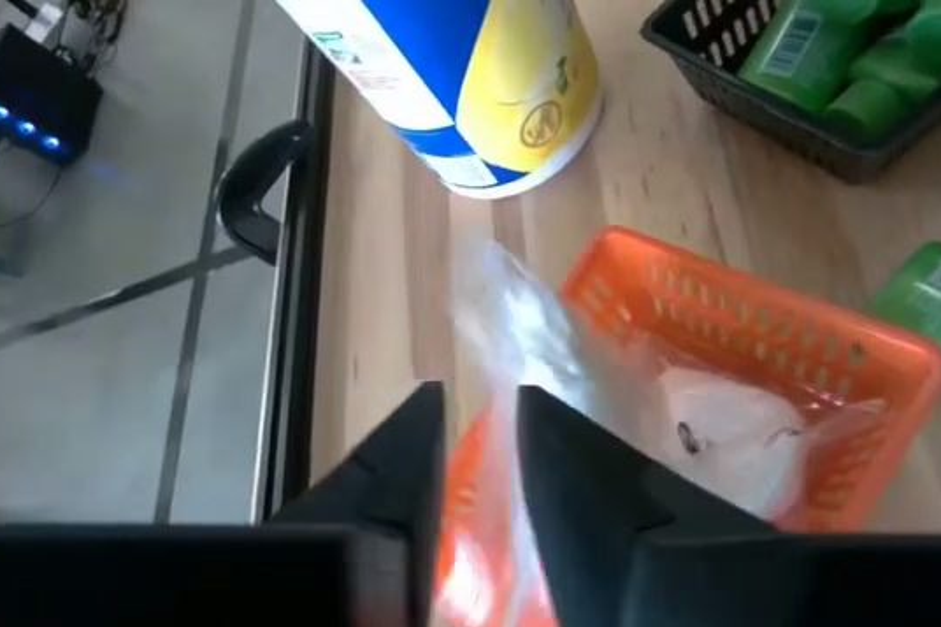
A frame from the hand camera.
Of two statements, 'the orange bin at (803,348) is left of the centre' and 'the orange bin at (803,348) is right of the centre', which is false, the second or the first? the first
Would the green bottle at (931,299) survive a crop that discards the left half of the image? yes
